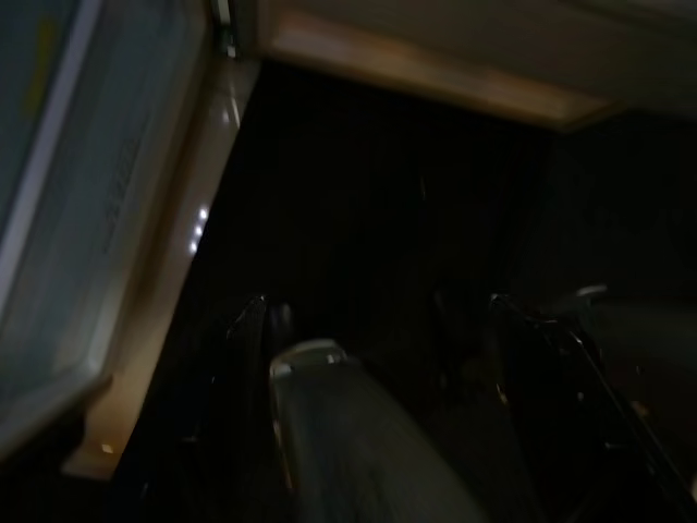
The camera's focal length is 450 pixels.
distance camera pixel (64,44)
Use cm.
Answer:
37.3 centimetres
Say which is more distant from the camera: pixel (355,369) or pixel (236,45).
Answer:
Pixel (236,45)
Is the gap between the camera and pixel (101,344) smaller than 40 centimetres? (Y/N)
Answer:
N
depth from camera for pixel (183,276)
Use cm.
Answer:
64.9 centimetres
Pixel (23,121) or pixel (130,295), farther from camera?
Answer:
Pixel (130,295)
